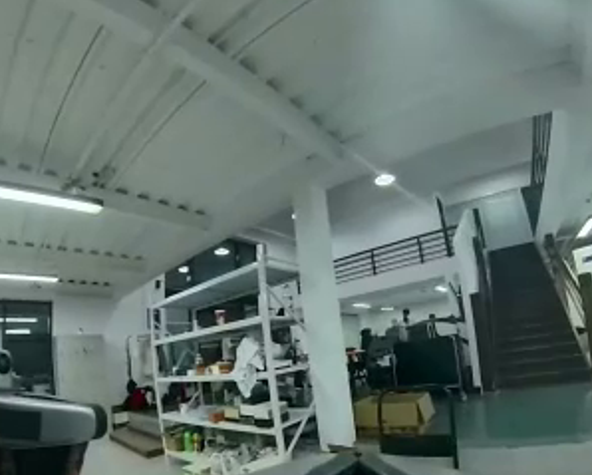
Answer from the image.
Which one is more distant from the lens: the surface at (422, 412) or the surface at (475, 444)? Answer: The surface at (422, 412).
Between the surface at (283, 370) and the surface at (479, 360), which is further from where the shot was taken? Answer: The surface at (479, 360).
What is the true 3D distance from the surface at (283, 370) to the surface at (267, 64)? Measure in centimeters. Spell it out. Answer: Two hundred thirteen centimetres.
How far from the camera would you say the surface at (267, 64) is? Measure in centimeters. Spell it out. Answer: One hundred ninety-one centimetres.
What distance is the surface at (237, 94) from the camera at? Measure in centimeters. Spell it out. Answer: One hundred ninety-one centimetres.
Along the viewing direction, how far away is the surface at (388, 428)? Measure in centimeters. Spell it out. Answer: Two hundred eight centimetres.
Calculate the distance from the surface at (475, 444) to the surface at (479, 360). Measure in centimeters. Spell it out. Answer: One hundred seventy-seven centimetres.
